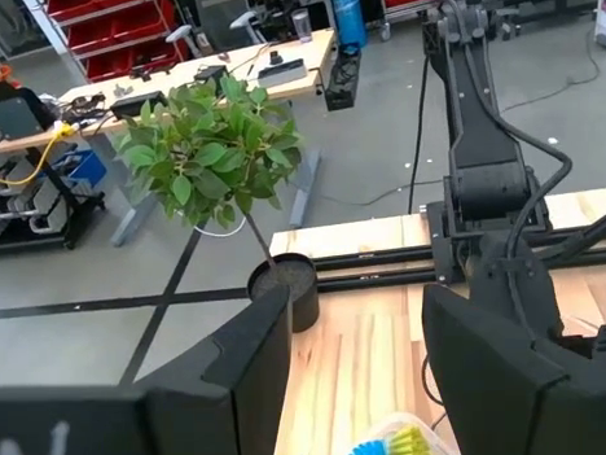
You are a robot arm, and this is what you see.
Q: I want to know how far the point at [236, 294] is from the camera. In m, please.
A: 2.10 meters.
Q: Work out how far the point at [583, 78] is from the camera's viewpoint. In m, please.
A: 2.69 meters.
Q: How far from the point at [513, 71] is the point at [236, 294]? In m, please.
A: 2.56 meters.
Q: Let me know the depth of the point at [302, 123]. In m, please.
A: 3.33 meters.
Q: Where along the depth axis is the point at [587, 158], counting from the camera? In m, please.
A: 2.11 meters.
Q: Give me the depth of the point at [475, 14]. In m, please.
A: 0.43 meters.
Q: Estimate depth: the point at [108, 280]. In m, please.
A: 2.49 meters.
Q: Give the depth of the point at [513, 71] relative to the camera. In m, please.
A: 3.02 meters.
